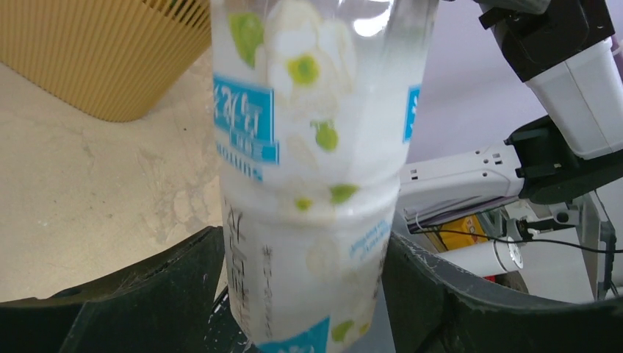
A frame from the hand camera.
Is pixel (x=435, y=104) nearer the camera than pixel (x=438, y=269) is?
A: Yes
B: No
-> B
Is pixel (x=283, y=16) nearer the camera than pixel (x=106, y=98) is?
A: No
B: Yes
-> B
Is pixel (x=139, y=276) nearer the camera than pixel (x=5, y=115) is?
A: No
B: Yes
-> B
What's the distance to pixel (x=603, y=69) from the camera position?
A: 24.2 centimeters
B: 14.1 centimeters
-> A
What is the Euclidean distance between pixel (x=438, y=269) and pixel (x=5, y=115)?
A: 43.1 centimeters
B: 113.0 centimeters
C: 69.8 centimeters
D: 26.6 centimeters
-> A
